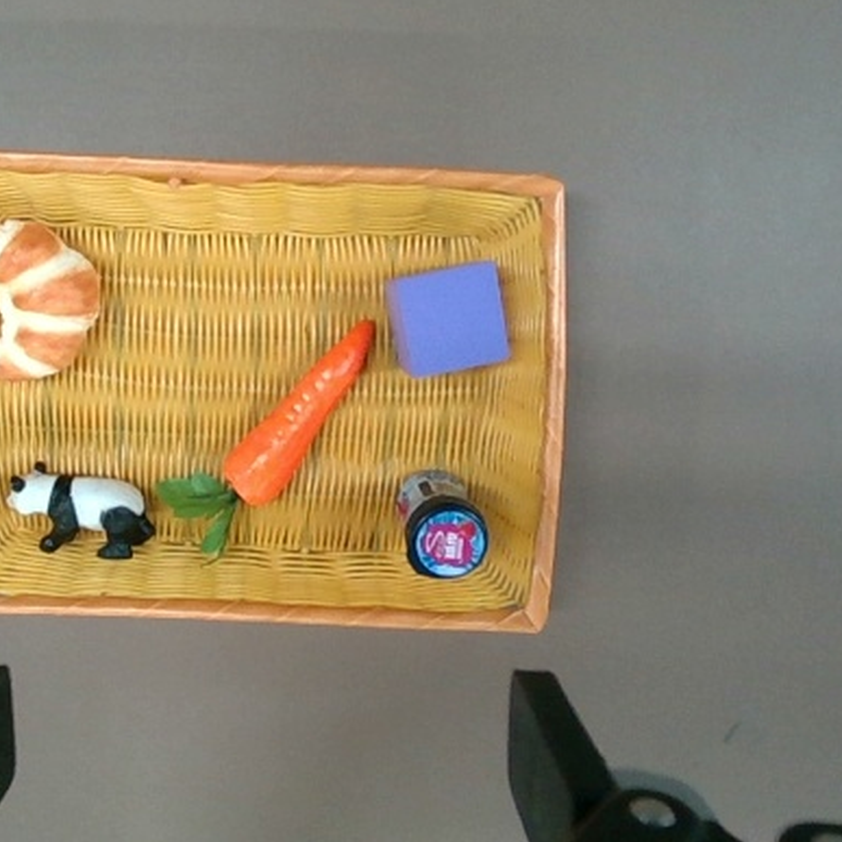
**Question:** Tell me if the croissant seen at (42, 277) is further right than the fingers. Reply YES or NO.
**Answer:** NO.

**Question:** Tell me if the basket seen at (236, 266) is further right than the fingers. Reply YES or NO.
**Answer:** NO.

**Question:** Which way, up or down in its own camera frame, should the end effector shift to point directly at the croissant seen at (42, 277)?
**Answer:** Up.

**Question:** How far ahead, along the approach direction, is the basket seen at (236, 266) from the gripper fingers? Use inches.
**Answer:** 16.1 inches.

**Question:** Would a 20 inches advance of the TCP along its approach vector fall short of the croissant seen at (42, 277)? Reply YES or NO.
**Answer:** NO.

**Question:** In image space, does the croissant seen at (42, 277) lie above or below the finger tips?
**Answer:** Above.

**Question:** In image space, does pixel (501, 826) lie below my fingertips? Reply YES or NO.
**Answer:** YES.

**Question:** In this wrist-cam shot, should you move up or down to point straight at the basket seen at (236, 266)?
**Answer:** Up.

